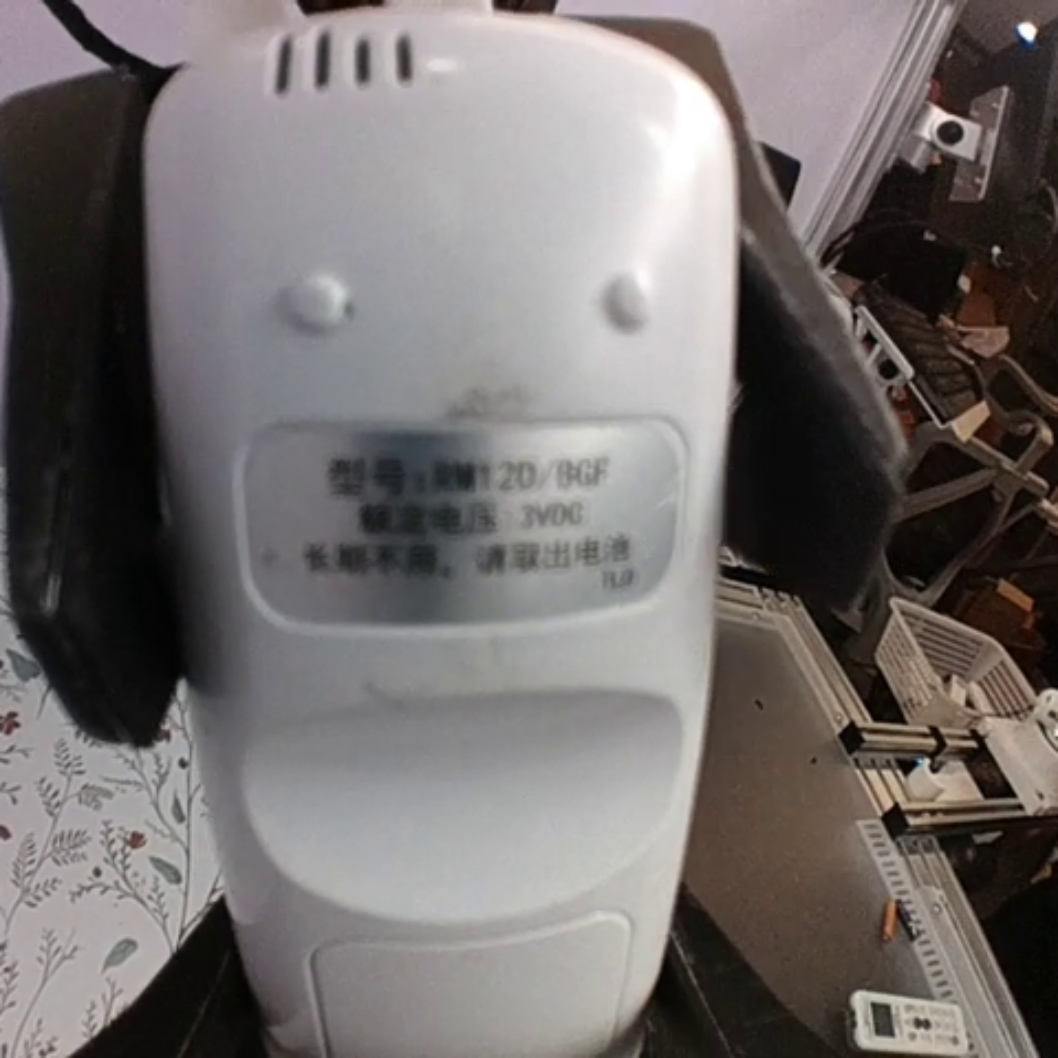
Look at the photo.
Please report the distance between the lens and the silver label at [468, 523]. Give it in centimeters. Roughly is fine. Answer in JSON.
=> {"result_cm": 5}
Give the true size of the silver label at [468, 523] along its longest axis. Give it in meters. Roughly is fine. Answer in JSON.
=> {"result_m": 0.03}
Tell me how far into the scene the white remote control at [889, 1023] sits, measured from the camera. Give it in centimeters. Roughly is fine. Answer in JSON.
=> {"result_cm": 40}
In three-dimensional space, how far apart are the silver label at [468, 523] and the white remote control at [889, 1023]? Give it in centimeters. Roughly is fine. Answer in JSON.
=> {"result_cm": 61}
